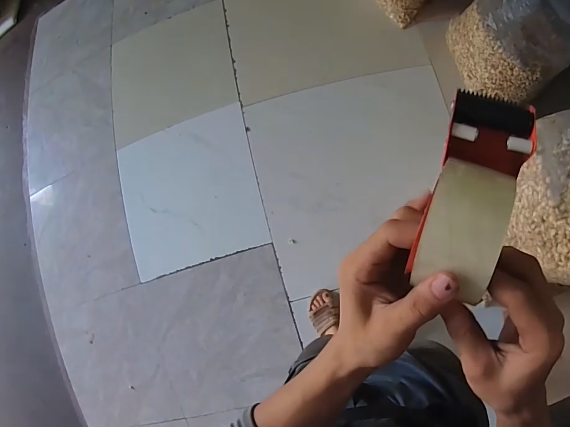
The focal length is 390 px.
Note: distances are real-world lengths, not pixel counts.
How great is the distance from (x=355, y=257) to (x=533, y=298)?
0.396 feet

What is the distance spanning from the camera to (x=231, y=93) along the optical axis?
167.4cm

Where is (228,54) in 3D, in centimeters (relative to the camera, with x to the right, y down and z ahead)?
(-29.3, -74.6, 168.8)

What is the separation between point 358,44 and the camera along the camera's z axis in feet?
5.309

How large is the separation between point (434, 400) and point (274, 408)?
0.843 ft

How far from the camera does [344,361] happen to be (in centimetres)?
27.9

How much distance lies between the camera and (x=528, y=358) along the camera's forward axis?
19.9cm

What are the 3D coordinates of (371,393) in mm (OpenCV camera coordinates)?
(107, 234, 451)

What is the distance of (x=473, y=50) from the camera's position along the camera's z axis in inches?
47.42

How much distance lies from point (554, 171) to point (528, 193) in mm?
78

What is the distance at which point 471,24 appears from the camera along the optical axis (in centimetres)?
116.7

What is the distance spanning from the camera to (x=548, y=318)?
19.5 cm

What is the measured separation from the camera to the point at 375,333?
242mm

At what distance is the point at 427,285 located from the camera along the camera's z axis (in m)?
0.215

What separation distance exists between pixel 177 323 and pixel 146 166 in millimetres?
720

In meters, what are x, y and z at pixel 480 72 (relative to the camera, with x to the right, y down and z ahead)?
(0.702, -0.566, 1.257)
